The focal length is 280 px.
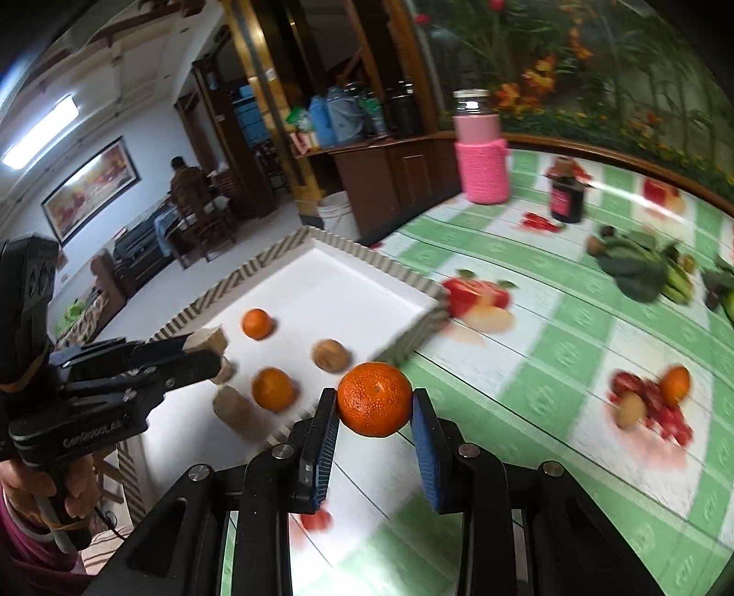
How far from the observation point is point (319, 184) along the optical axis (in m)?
1.907

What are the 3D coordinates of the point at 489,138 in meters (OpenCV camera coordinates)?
(0.174, -0.273, 0.319)

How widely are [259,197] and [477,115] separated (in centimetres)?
370.7

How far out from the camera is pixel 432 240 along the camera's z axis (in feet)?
1.159

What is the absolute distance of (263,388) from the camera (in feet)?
0.668

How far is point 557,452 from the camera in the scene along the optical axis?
140 mm

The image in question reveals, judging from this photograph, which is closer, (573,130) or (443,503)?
(443,503)

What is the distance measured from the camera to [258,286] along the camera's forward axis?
1.131 ft

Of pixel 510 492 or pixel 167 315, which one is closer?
pixel 510 492

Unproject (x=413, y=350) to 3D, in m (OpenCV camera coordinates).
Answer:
(0.036, 0.020, 0.230)

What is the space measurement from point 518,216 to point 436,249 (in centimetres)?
15.0

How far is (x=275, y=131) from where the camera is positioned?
5.761ft

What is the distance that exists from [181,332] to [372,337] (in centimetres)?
24.1

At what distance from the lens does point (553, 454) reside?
14.1 centimetres

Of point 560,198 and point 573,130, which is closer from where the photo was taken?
point 560,198

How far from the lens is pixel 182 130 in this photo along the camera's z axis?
310.2 cm

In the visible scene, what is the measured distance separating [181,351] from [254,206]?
379.8 centimetres
